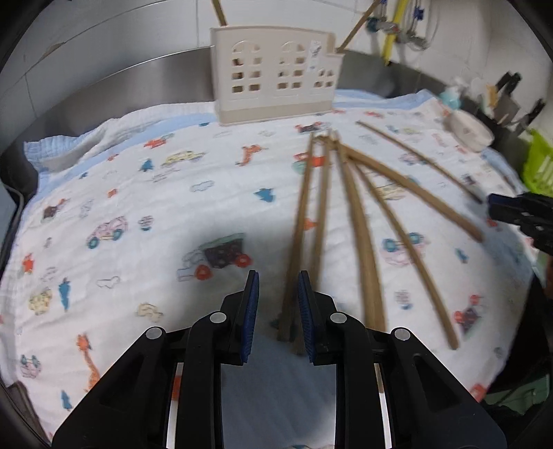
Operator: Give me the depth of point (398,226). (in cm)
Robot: 16.6 cm.
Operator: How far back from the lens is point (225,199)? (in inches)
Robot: 6.9 in.
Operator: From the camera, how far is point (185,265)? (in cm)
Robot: 13.6 cm.
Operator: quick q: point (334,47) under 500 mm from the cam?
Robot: Yes.
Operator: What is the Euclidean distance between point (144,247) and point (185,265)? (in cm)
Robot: 4.1 cm.
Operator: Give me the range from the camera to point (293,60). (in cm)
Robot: 21.9 cm.
